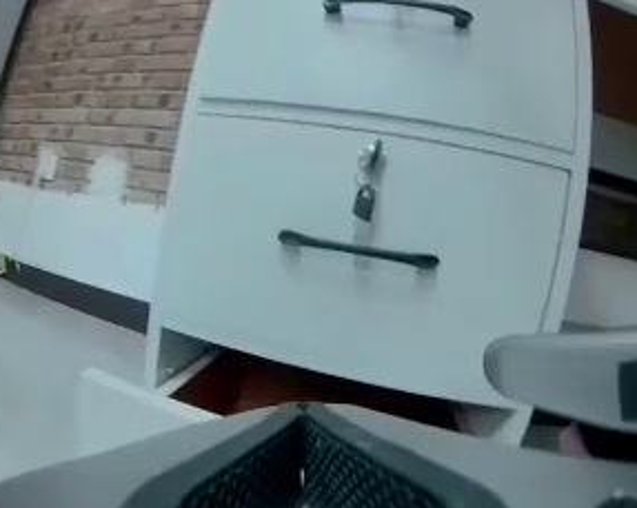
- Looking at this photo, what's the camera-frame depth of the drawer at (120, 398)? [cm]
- 17.6 cm
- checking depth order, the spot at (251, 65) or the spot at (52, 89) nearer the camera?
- The spot at (251, 65)
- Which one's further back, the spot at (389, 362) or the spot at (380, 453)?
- The spot at (389, 362)
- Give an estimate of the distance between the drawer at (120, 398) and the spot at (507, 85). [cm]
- 34.0 cm
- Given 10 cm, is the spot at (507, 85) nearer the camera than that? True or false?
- False
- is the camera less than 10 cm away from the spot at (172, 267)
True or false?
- False
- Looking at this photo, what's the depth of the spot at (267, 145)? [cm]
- 24.4 cm
